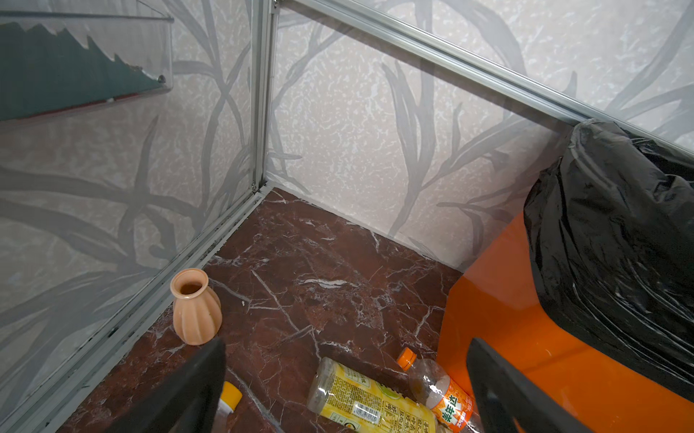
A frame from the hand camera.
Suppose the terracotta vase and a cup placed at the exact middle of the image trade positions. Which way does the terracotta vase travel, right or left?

Right.

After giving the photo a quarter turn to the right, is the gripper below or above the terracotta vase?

Below.

